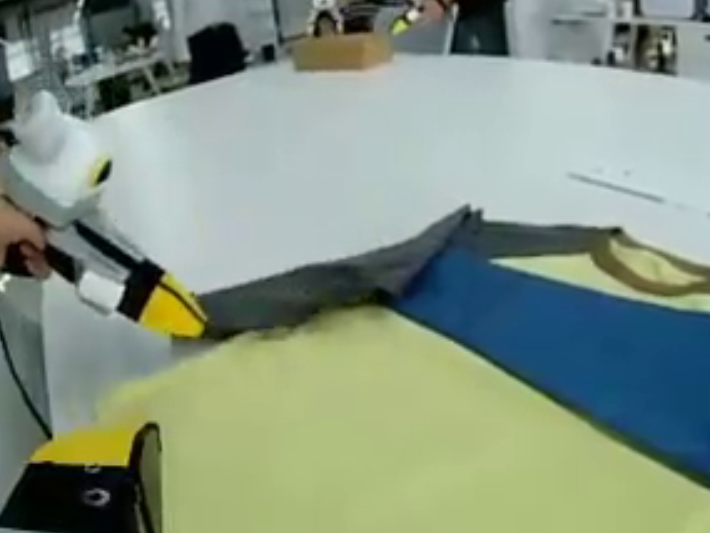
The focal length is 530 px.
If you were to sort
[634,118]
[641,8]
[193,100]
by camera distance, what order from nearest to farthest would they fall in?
[634,118], [193,100], [641,8]

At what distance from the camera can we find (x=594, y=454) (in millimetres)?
239

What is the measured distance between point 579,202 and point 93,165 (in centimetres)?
43.9

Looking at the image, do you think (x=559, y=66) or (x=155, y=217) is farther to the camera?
(x=559, y=66)

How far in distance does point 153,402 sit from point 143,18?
19.983 feet

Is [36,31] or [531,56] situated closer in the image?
[531,56]

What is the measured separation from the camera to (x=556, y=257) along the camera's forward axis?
409 mm

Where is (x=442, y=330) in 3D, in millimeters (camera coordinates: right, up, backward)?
(58, -44, -356)

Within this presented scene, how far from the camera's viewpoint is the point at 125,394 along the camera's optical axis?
1.137ft

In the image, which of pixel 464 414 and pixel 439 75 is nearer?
pixel 464 414

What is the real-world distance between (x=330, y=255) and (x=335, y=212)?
0.305 ft

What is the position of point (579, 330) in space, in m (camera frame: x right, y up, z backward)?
(0.145, -0.045, -0.324)

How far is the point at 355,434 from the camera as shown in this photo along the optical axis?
277mm

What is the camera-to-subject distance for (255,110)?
1137 millimetres

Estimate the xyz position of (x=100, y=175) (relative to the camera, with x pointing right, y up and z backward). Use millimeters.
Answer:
(-180, 56, -336)

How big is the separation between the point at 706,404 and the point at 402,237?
1.023 ft

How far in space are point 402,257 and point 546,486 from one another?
25.3cm

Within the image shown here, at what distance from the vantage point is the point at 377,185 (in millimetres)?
624

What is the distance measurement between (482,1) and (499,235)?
56.34 inches

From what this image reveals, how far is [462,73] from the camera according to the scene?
114.2cm

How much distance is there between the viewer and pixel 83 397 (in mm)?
365

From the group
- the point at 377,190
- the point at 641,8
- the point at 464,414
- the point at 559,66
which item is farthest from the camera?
the point at 641,8

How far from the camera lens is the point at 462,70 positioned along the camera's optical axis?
1190mm
